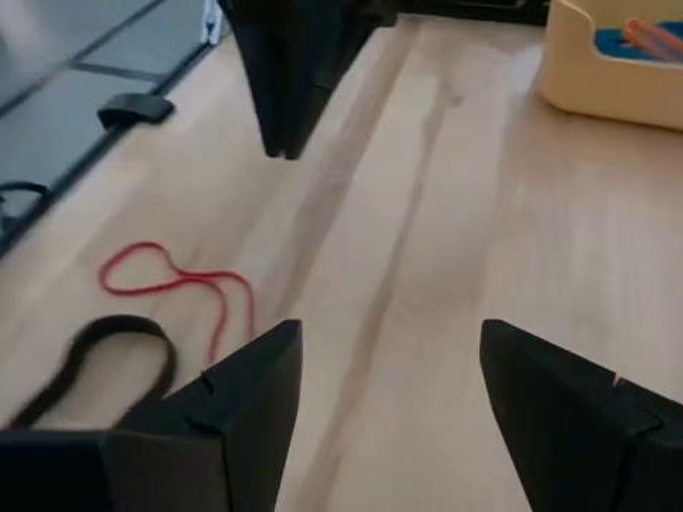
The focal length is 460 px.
Report the depth difference of the spot at pixel (268, 322) with respect to the spot at pixel (609, 418).
A. 0.18 m B. 0.53 m C. 0.31 m D. 0.11 m
Answer:
A
Estimate depth: the spot at pixel (370, 353).
A. 0.50 m B. 0.23 m
Answer:
B
Estimate the camera's range to the spot at pixel (569, 134).
A. 0.19 m B. 0.34 m C. 0.60 m D. 0.11 m
Answer:
B
Which has the larger depth value, the spot at pixel (645, 233) or the spot at pixel (299, 125)?
A. the spot at pixel (299, 125) B. the spot at pixel (645, 233)
Answer:
B
Along the viewing direction, how far away is the spot at pixel (451, 386)?
A. 0.22 m B. 0.61 m C. 0.36 m
Answer:
A
Estimate the real-world distance between the spot at pixel (569, 134) and the spot at pixel (299, 125).
A. 0.23 m B. 0.06 m C. 0.12 m
Answer:
A
